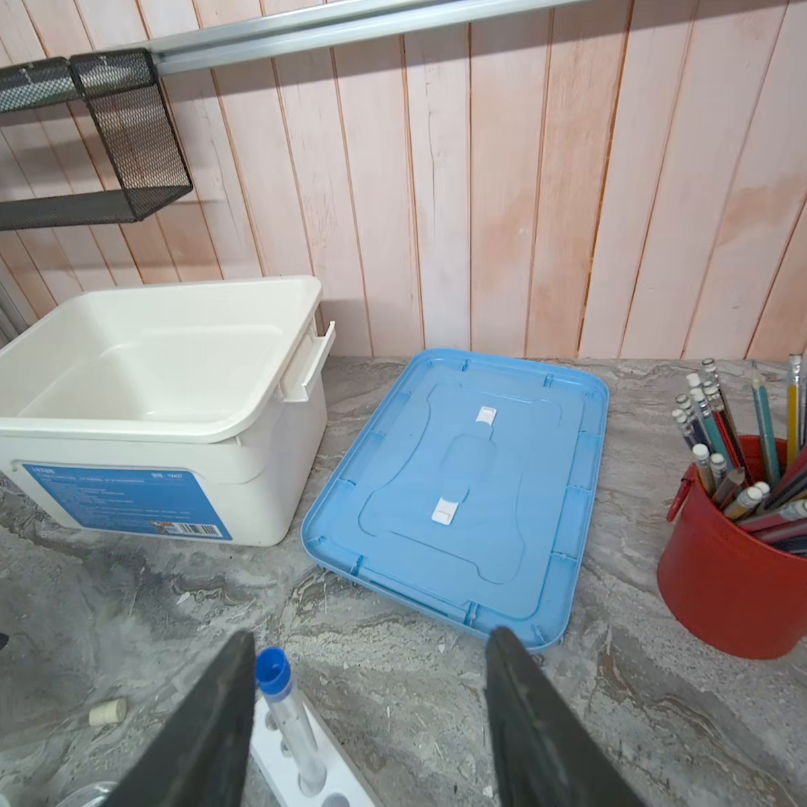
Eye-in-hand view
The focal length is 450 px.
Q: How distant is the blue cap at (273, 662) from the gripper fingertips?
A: Around 13.2cm, I'd say.
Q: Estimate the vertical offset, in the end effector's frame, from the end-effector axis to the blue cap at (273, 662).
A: Go 10.5cm down.
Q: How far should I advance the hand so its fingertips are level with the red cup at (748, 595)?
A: Estimated 13.7cm.
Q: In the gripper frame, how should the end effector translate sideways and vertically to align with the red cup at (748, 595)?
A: The gripper should go 24.3cm right and 14.6cm down.
